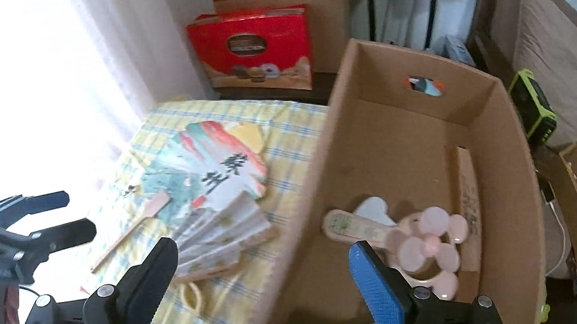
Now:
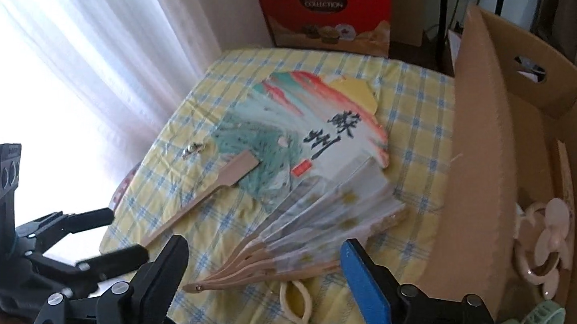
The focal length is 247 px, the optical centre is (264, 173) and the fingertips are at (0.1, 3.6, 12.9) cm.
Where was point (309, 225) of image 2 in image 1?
[198, 242]
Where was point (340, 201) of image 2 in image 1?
[219, 224]
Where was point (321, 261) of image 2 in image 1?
[206, 268]
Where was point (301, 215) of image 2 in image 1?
[192, 235]
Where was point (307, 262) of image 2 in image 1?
[197, 269]
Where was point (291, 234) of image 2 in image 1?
[186, 249]
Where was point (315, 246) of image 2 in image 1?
[201, 257]
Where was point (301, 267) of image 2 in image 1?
[193, 273]
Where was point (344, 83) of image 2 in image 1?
[240, 129]
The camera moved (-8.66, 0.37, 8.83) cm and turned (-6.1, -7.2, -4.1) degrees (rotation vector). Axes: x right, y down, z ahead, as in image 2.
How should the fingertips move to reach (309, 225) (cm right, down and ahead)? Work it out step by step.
Same point in image 1: (198, 242)
Lens distortion: too large to triangulate
Depth: about 21.1 cm
Right of the camera = (x - centre x) * depth / focal length = (309 - 264) * 21.1 / 247 = 3.8 cm
Down from the camera = (y - centre y) * depth / focal length = (225 - 173) * 21.1 / 247 = 4.4 cm
Offset = (right, down, depth) - fingertips = (3.8, 4.4, 21.1) - (0.1, 3.6, 12.9) = (3.7, 0.8, 8.2) cm
If I closed now, would that point be between the fingertips? no
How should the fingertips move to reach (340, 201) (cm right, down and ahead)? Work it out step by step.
Same point in image 1: (219, 224)
Lens distortion: small
Without the rotation = (219, 224) rotated by (6.1, 7.2, 4.1) degrees = (248, 194)
Shift in x = 248 - 340 = -92 px
Pixels from centre = 248 - 264 = -16 px
Depth = (focal length * move right - pixels from centre * move ahead) / shift = (247 * (-8.66) - (-16) * 8.83) / (-92) = (-2139.02 - (-141.28)) / (-92) = -1997.74 / (-92) = 21.7 cm
Right of the camera: about 6.9 cm
Down from the camera: about 2.6 cm
Offset = (right, down, depth) - fingertips = (6.9, 2.6, 21.7) - (0.1, 3.6, 12.9) = (6.8, -1.0, 8.8) cm
If I closed now, would that point be between the fingertips? no
